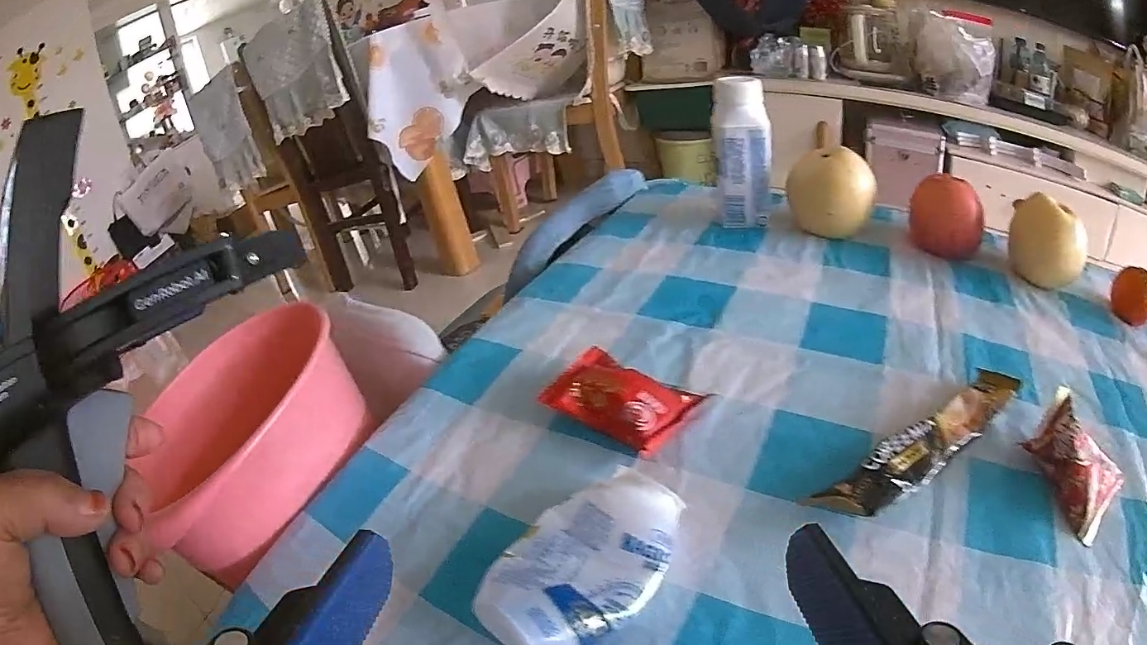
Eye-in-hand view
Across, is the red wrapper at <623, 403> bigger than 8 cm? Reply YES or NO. NO
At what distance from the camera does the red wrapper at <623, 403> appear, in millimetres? 250 mm
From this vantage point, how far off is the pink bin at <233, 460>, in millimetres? 215 mm
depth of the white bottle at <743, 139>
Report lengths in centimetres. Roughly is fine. 37 cm
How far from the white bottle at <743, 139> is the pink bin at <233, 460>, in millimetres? 426 mm
